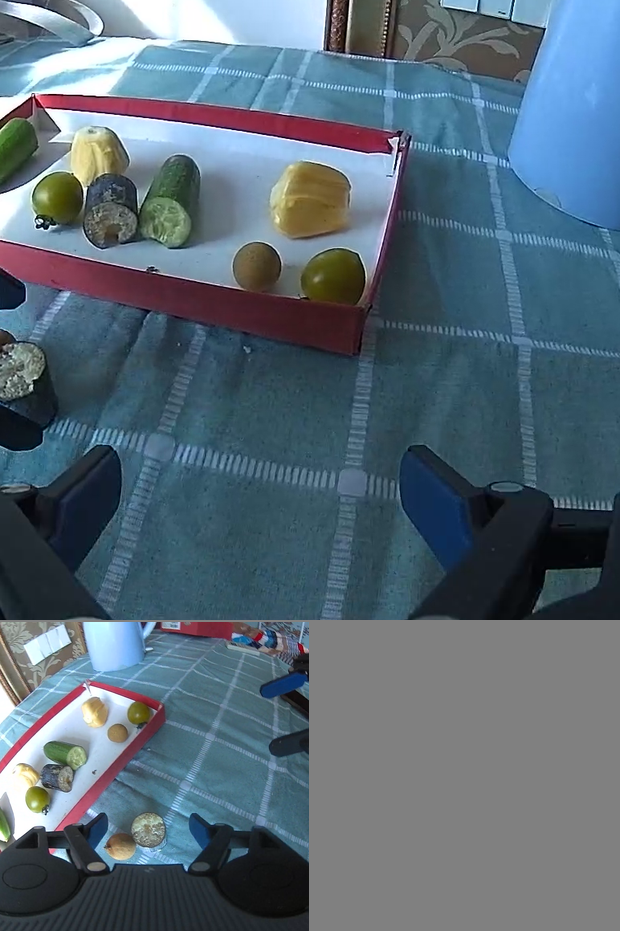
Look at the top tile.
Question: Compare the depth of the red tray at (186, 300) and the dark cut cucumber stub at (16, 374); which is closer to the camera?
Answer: Closer: the dark cut cucumber stub

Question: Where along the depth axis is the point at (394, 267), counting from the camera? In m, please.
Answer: Close to 0.370 metres.

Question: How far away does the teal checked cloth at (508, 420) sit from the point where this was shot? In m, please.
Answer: Estimated at 0.294 metres.

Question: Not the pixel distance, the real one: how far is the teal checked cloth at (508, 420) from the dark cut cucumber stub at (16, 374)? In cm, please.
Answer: About 24.3 centimetres, straight-line.

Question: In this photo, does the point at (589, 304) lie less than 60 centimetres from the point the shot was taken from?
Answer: Yes

